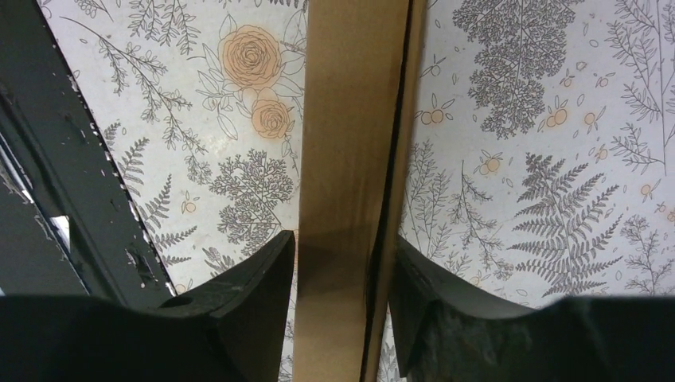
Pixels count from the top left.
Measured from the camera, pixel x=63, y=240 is 0.255m away.
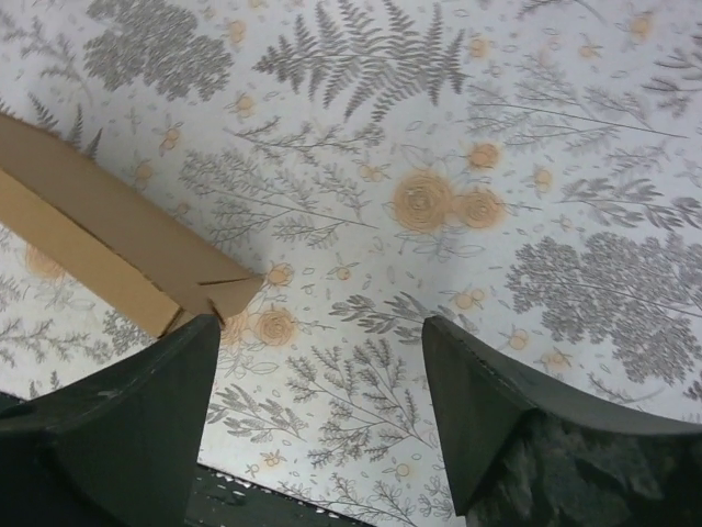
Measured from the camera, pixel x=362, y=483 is 0.343m away.
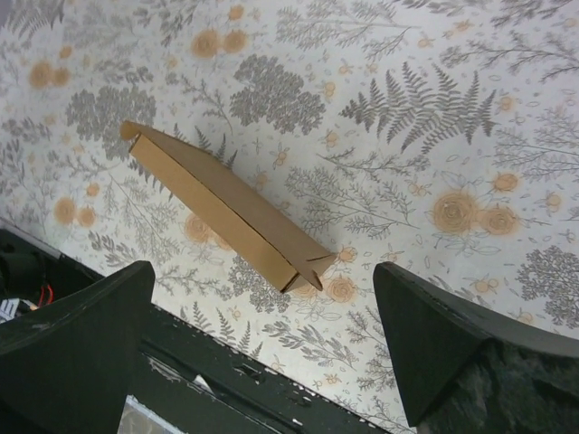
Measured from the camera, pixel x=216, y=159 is 0.484m away.
